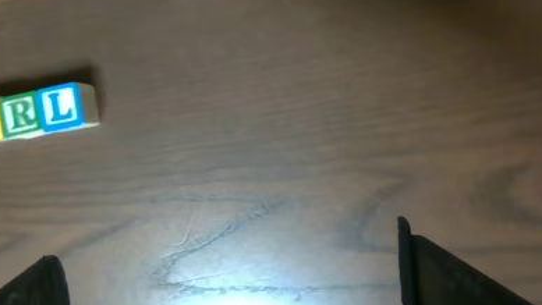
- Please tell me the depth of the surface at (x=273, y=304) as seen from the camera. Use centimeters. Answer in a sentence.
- Along the camera's viewing axis, the surface at (x=273, y=304) is 32.8 centimeters out.
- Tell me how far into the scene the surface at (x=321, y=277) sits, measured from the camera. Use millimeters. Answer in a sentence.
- From where the picture was taken, the surface at (x=321, y=277) is about 325 millimeters away.
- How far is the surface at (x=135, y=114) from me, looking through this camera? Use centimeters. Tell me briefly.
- The surface at (x=135, y=114) sits 32.0 centimeters from the camera.
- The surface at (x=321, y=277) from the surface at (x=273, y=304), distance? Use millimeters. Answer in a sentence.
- In the real scene, the surface at (x=321, y=277) and the surface at (x=273, y=304) are separated by 38 millimeters, point to point.
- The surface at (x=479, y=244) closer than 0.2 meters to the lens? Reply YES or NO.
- NO.
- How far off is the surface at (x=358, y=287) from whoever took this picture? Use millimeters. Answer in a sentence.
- Looking through the camera, the surface at (x=358, y=287) is about 325 millimeters away.
